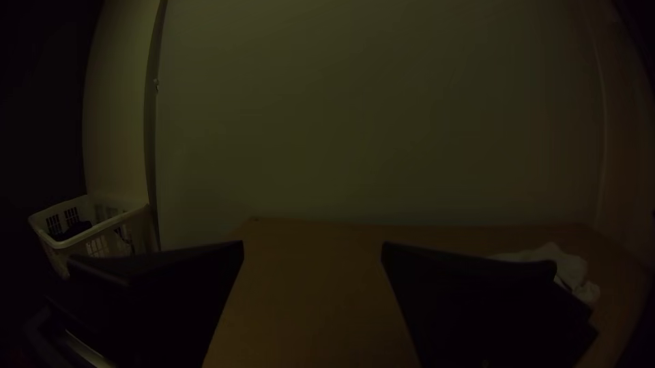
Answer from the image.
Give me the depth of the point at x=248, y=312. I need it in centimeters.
24.5 cm

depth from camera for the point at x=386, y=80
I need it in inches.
20.1 in

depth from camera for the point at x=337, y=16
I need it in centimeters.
49.2 cm

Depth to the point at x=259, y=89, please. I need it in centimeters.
55.7 cm

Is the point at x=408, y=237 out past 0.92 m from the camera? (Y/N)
N

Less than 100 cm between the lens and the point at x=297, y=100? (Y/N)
Y

